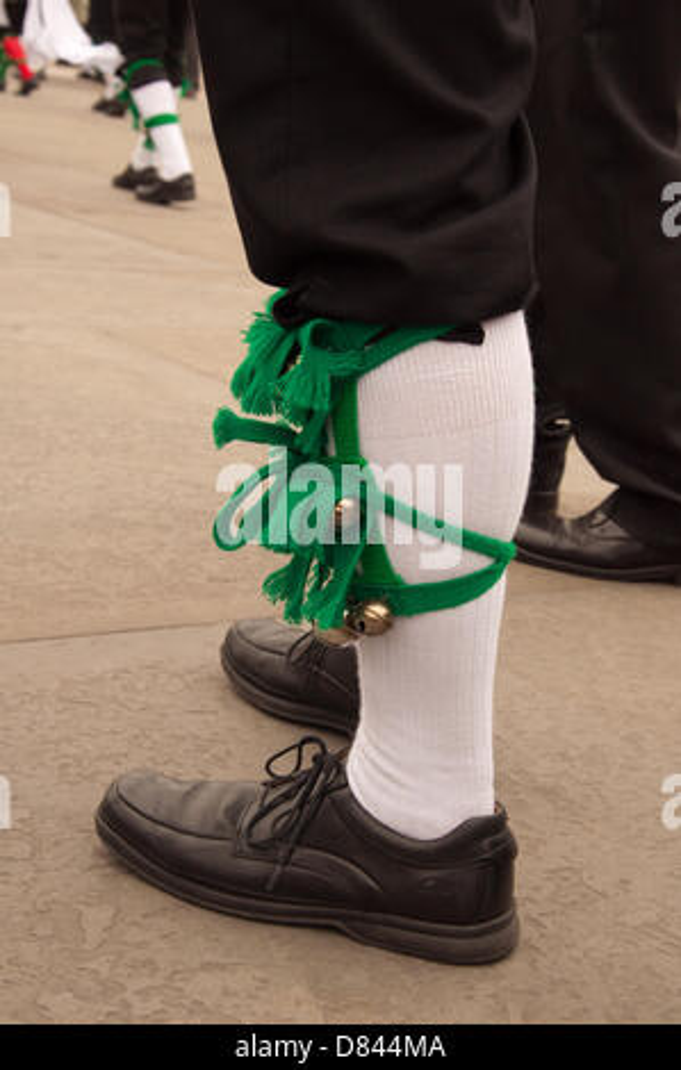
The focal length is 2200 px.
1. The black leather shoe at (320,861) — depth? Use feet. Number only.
5.0
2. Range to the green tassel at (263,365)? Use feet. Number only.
4.9
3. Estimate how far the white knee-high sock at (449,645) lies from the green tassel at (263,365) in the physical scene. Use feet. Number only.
0.7
